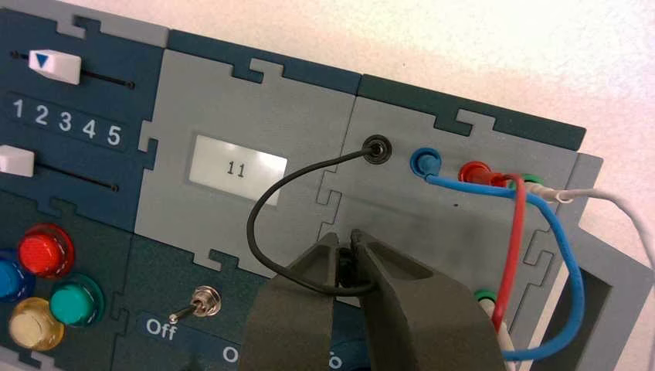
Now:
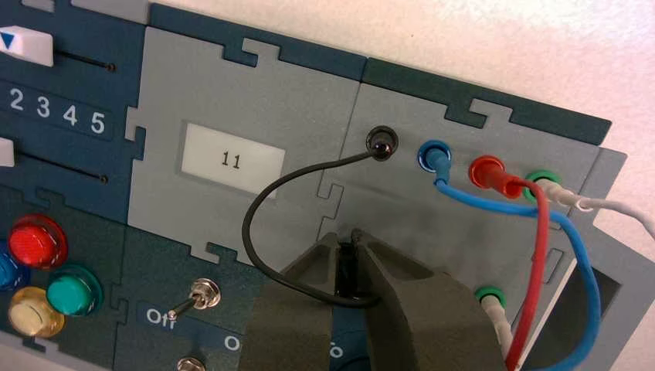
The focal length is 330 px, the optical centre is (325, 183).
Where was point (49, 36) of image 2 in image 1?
[78, 58]
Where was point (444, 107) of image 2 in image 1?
[433, 117]
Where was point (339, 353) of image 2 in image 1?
[338, 364]
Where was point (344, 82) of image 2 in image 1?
[341, 96]
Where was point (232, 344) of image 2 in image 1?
[231, 355]
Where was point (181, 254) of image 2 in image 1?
[184, 262]
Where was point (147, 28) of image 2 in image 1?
[165, 51]
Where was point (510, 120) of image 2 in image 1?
[494, 128]
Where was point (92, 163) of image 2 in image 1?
[105, 173]
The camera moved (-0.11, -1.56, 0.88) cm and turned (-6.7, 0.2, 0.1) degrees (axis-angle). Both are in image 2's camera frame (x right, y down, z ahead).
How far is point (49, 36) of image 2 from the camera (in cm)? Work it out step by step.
Match in image 1: (78, 58)
Lens distortion: small
Without the rotation = (78, 58) rotated by (6.7, -0.2, -0.1) degrees = (63, 12)
Shift in y = 12 - 36 = -24 px
Pixels from centre = 12 - 183 = -171 px
Depth = (focal length * move down - pixels from centre * move ahead) / shift = (330 * (-1.56) - (-171) * 0.88) / (-24) = (-514.8 - (-150.48)) / (-24) = -364.32 / (-24) = 15.2 cm
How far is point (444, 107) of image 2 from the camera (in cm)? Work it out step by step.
Match in image 1: (433, 117)
Lens distortion: small
Without the rotation = (433, 117) rotated by (6.7, -0.2, -0.1) degrees = (435, 76)
Shift in y = 76 - 107 = -31 px
Pixels from centre = 76 - 183 = -107 px
Depth = (focal length * move down - pixels from centre * move ahead) / shift = (330 * (-1.56) - (-107) * 0.88) / (-31) = (-514.8 - (-94.16)) / (-31) = -420.64 / (-31) = 13.6 cm
